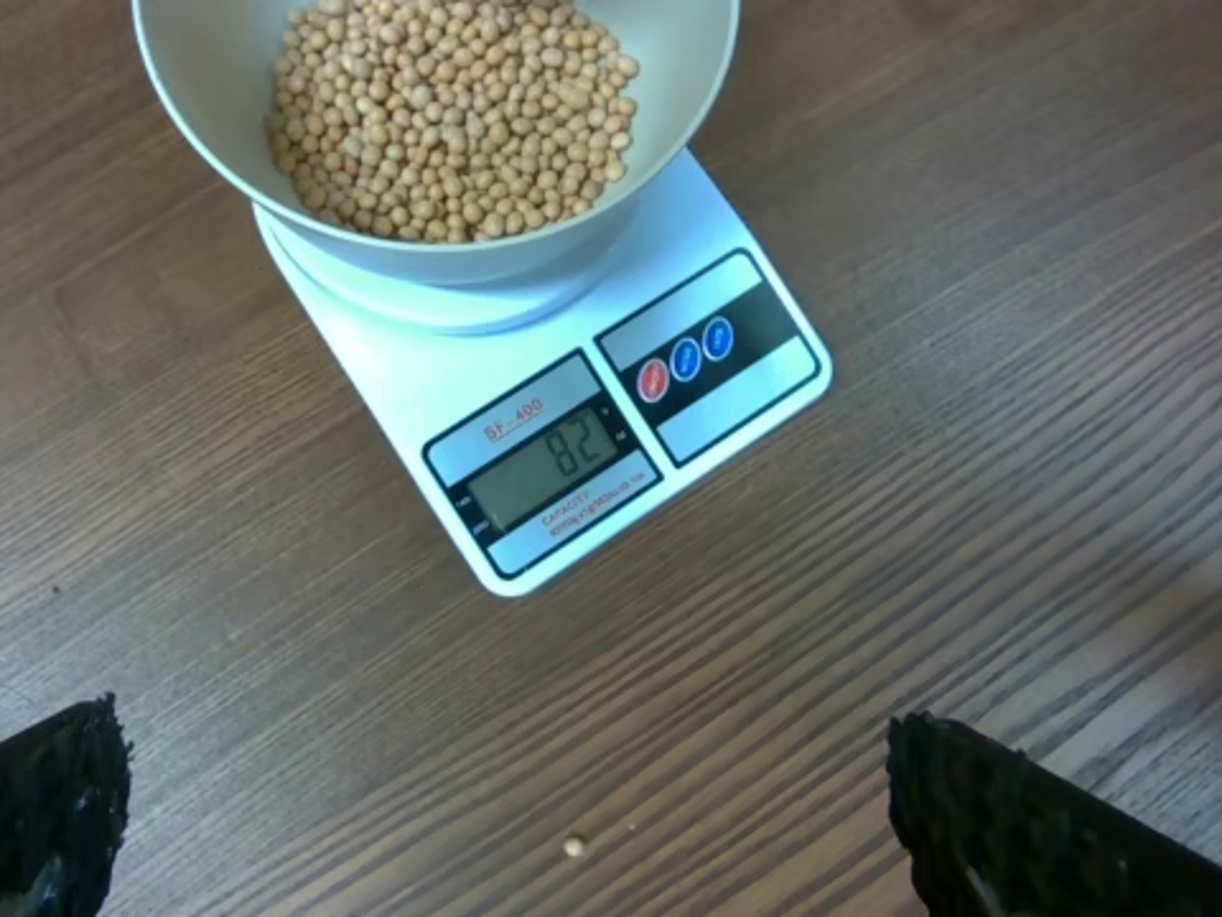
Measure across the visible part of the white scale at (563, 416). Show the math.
Physical size ≈ 14.9 cm
Opposite edges: (376, 411), (718, 191)
Size in the image = √((718 − 376)² + (411 − 191)²) = 407 px
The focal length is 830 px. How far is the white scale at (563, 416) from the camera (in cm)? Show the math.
Distance = focal length × physical size / size in the image = 830 × 14.9 / 407 = 30.4 cm
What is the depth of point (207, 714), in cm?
28.7
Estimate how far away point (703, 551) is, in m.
0.306
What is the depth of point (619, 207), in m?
0.227
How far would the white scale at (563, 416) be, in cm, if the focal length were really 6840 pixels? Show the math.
Distance = focal length × physical size / size in the image = 6840 × 14.9 / 407 = 250.4 cm
